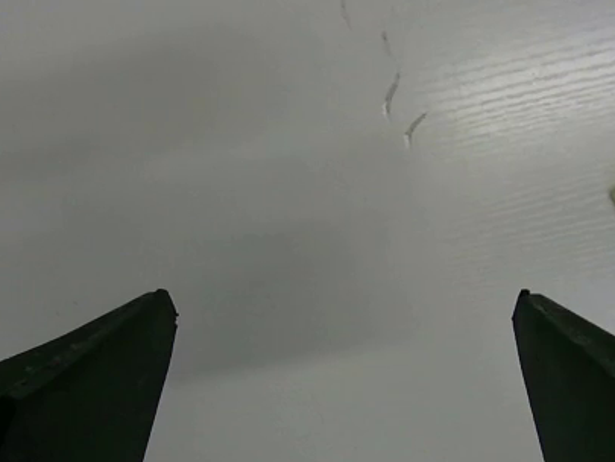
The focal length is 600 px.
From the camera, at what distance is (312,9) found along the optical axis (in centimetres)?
24.9

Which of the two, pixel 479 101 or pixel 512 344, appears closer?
pixel 479 101

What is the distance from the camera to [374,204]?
0.264m

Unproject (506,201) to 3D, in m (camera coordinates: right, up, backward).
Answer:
(0.089, 0.013, -0.259)

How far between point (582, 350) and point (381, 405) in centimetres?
19.8

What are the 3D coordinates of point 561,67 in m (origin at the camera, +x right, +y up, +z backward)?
(0.109, 0.070, -0.245)

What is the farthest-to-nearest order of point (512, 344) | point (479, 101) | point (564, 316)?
point (512, 344)
point (479, 101)
point (564, 316)

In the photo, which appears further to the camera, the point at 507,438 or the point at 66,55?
the point at 507,438

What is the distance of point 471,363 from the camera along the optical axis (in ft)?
0.906

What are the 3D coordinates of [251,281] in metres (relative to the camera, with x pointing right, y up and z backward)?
(-0.025, -0.023, -0.276)

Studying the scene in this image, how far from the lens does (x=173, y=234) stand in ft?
0.901

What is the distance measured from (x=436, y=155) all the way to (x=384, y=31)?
2.25 inches

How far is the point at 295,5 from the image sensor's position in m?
0.249

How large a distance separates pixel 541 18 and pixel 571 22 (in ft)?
0.043

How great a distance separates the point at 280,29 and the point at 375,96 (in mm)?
49

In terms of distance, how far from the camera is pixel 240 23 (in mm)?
253

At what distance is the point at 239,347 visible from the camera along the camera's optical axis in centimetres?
28.4

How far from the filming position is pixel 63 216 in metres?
0.277

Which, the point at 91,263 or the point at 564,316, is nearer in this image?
the point at 564,316

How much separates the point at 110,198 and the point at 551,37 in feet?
0.671

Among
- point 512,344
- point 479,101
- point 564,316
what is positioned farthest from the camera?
point 512,344

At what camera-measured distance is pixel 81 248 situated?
28.0 centimetres

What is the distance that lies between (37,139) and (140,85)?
52mm
